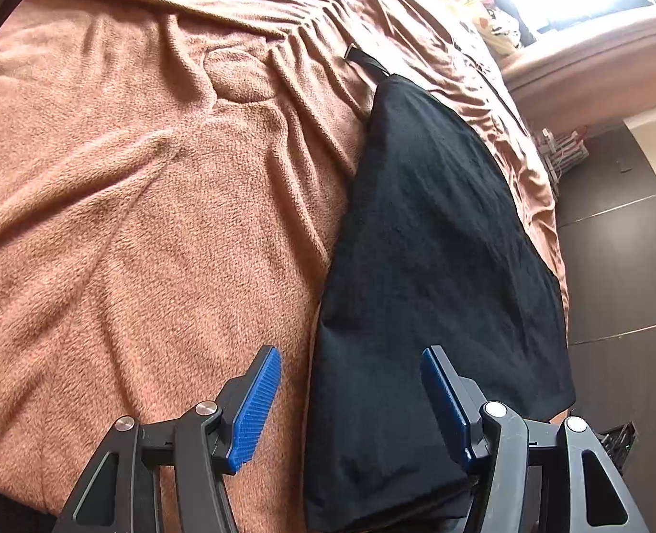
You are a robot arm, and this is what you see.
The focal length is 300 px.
Which is farther out, the brown fleece blanket at [131, 229] or the black pants at [442, 253]?
Answer: the black pants
I'm trying to tell which is farther from the camera, the spot at pixel [354, 199] or the spot at pixel [362, 352].
Answer: the spot at pixel [354, 199]
In three-dimensional space, how far apart are the brown fleece blanket at [131, 229] and the black pants at [442, 253]? (in cm)
Answer: about 16.9 centimetres
what depth is the spot at pixel [437, 41] at
(in cm)
Answer: about 38.6 centimetres
